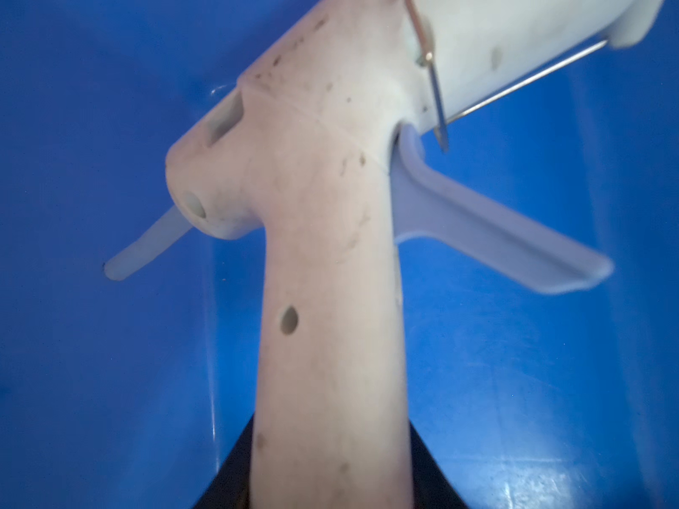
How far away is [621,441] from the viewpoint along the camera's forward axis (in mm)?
151

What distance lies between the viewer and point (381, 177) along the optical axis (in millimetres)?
64

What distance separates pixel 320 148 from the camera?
0.063 metres

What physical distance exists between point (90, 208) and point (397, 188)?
0.160 m

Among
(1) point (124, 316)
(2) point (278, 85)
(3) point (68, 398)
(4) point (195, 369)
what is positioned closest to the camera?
(2) point (278, 85)

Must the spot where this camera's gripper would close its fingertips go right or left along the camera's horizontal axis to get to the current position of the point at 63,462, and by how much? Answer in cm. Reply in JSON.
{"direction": "left", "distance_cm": 11.5}

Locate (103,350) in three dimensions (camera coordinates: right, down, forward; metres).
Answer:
(-0.119, 0.045, 0.138)

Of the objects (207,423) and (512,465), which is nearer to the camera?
(512,465)

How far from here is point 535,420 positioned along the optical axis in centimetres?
15.9

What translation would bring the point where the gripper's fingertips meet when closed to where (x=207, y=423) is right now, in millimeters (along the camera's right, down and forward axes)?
(-85, 58, 93)

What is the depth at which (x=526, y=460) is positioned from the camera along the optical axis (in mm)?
159

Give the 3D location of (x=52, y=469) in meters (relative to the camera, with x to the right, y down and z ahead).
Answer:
(-0.121, 0.084, 0.115)

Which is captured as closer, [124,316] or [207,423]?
[124,316]

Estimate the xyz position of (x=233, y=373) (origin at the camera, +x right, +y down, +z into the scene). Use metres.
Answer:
(-0.073, 0.076, 0.191)

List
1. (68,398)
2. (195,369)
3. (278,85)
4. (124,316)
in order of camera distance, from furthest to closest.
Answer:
1. (195,369)
2. (124,316)
3. (68,398)
4. (278,85)

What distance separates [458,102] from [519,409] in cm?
16.1

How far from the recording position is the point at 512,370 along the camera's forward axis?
162 mm

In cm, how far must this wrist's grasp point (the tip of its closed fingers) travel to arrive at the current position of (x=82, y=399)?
12.0

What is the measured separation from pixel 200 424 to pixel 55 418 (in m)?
0.085

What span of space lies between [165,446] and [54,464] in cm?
5.8

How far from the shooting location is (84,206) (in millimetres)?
137

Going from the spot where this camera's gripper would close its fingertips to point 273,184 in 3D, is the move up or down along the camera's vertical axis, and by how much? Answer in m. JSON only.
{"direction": "up", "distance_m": 0.065}

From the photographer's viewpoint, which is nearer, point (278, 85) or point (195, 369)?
point (278, 85)

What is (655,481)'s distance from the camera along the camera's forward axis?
0.482ft

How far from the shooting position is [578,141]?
0.160m

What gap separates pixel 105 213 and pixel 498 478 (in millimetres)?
251
